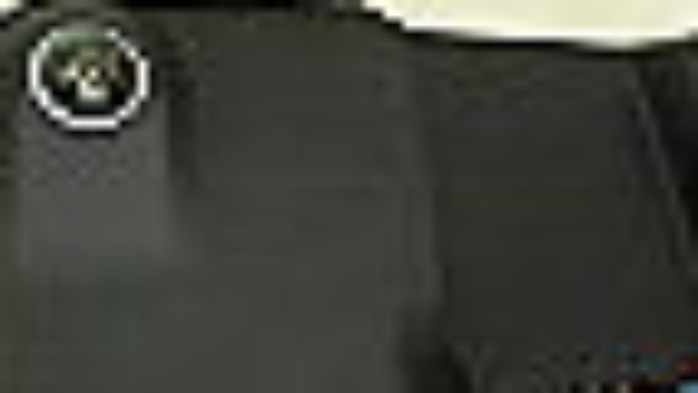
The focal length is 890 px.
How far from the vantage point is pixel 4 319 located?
428 millimetres

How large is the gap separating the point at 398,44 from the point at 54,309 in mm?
228

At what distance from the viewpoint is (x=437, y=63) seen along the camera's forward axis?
0.567m

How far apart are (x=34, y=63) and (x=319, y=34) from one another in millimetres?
143

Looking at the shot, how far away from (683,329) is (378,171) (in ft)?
0.711

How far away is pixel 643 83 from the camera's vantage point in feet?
1.969

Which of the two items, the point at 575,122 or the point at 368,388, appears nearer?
the point at 368,388

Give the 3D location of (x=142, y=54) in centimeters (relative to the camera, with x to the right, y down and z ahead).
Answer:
(-10.0, -7.0, 47.3)

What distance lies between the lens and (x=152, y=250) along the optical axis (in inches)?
17.71

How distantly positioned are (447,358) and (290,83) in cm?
16.9

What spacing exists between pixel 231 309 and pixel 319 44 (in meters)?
0.156

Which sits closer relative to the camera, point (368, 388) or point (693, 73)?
point (368, 388)

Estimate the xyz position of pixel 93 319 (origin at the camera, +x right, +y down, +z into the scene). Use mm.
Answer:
(-116, 58, 435)

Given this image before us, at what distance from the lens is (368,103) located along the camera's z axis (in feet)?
1.632

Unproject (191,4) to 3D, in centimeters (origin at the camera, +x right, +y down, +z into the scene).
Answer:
(-8.0, -10.0, 49.6)

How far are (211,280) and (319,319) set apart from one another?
5.5 centimetres

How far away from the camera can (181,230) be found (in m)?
0.456

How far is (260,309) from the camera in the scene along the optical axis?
0.446 metres

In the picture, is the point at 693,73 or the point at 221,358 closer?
the point at 221,358

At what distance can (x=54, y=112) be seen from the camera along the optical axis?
456 millimetres

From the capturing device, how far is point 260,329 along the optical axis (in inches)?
17.43
